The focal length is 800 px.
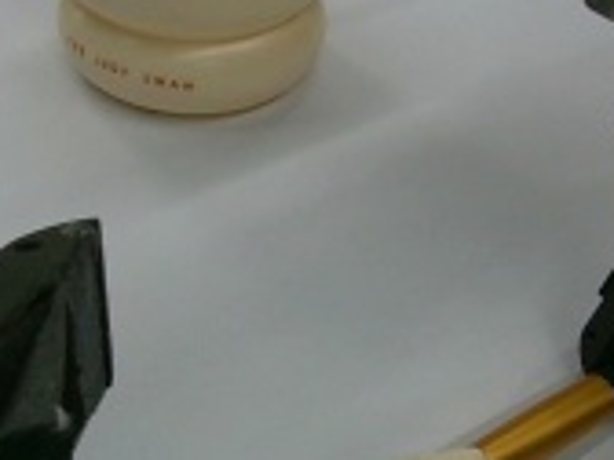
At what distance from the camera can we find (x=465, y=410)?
0.705ft

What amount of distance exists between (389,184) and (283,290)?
0.207ft

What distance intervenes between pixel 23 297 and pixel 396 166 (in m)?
0.218

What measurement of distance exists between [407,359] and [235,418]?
5.2 cm

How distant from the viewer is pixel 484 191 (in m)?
0.280

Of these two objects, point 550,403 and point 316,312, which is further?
point 316,312

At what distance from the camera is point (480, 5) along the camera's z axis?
376 millimetres

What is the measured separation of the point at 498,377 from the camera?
223 millimetres

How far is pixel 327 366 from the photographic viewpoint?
22.1 cm

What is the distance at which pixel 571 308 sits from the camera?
0.244m

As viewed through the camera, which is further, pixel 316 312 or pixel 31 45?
pixel 31 45

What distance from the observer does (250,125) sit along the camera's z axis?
0.969 feet

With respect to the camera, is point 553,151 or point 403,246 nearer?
point 403,246

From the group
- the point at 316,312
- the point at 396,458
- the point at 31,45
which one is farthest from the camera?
the point at 31,45

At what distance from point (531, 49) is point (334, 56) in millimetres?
91

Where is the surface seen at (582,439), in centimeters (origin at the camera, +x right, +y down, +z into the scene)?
(7.4, 5.6, 21.1)

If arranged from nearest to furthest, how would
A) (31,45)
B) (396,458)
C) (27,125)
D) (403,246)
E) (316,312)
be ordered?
(396,458), (316,312), (403,246), (27,125), (31,45)

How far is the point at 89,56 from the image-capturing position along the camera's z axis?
28.1cm

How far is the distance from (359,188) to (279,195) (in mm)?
28

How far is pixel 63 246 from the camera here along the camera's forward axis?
0.290ft

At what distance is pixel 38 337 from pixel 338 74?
259mm

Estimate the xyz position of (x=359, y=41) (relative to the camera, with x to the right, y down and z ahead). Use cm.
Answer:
(2.3, -8.2, 34.4)

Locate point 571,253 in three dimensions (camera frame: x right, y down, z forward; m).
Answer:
(0.088, 0.008, 0.262)
